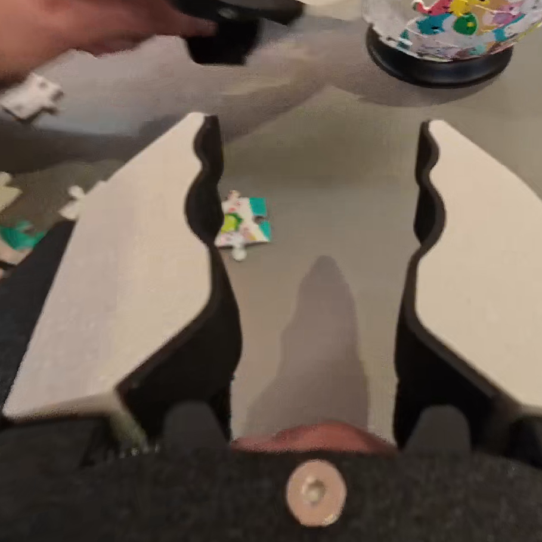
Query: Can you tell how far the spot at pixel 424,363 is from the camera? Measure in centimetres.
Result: Roughly 7.4 centimetres.
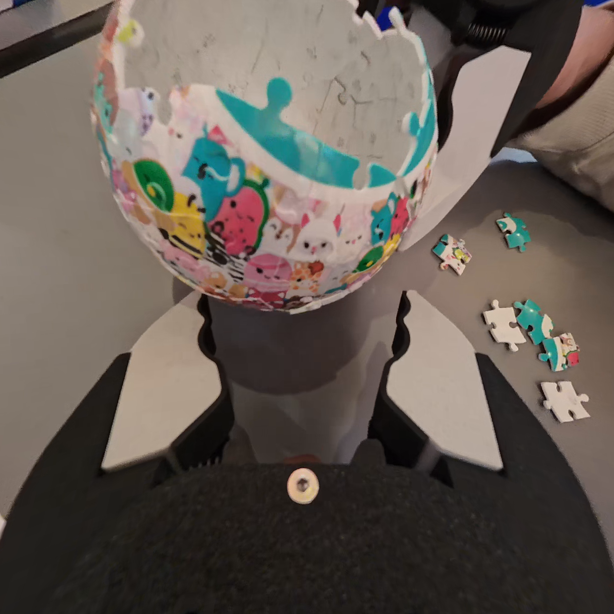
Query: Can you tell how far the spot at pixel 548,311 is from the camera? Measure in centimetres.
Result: Roughly 21.5 centimetres.
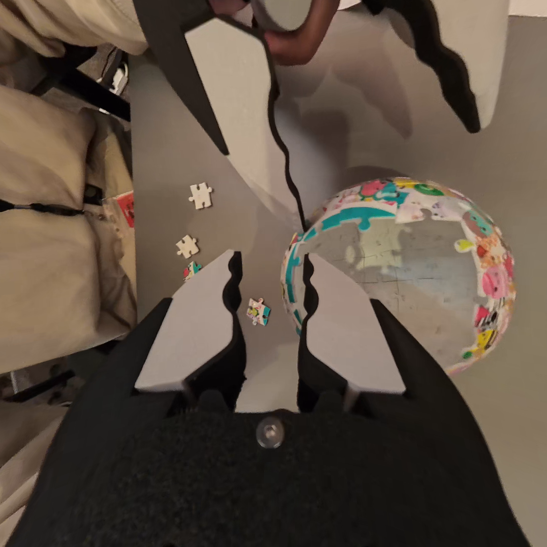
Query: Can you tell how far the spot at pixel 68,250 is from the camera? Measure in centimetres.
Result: Roughly 34.0 centimetres.
